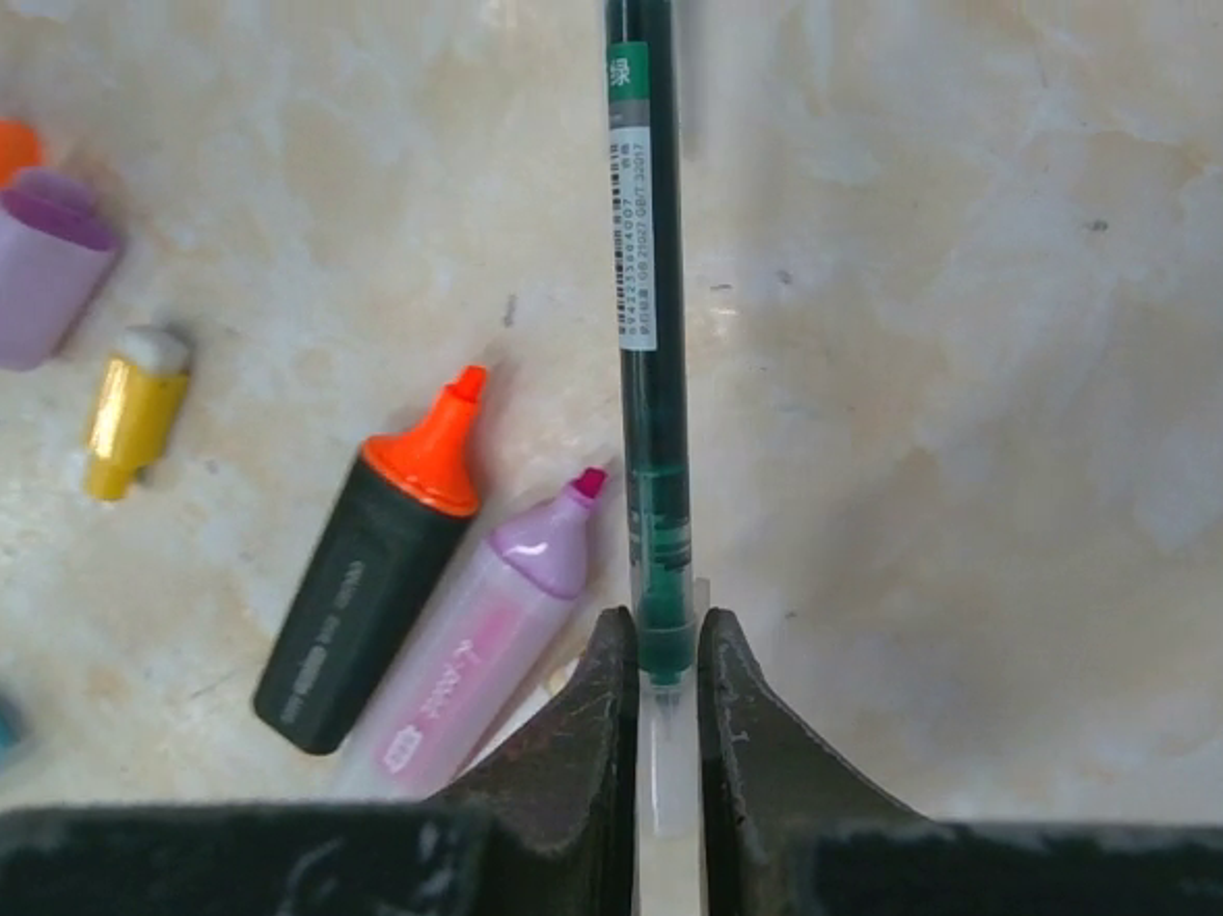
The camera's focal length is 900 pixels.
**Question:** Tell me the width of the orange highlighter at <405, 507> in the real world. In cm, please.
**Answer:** 2.5 cm

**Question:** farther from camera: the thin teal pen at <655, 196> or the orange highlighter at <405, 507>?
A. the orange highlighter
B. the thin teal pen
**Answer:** A. the orange highlighter

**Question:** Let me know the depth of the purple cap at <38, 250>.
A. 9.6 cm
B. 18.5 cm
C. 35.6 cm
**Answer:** B. 18.5 cm

